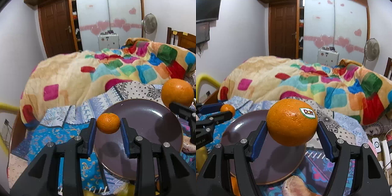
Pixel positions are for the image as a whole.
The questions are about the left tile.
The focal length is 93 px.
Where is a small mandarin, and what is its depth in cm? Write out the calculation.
Pixel: (108, 122)
Edges: (108, 112), (108, 134)
Size in the image = 134 - 112 = 22 px
Real size ~ 2.8 cm
Distance = focal length * real size / size in the image = 93 * 2.8 / 22 = 11.8 cm
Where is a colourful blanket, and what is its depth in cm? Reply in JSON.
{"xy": [108, 72], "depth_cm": 40.8}
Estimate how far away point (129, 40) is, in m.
0.847
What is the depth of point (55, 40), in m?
1.722
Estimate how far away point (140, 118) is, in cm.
20.5
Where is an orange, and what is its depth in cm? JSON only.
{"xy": [177, 92], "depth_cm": 11.0}
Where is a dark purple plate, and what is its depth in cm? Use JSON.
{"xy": [146, 120], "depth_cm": 19.9}
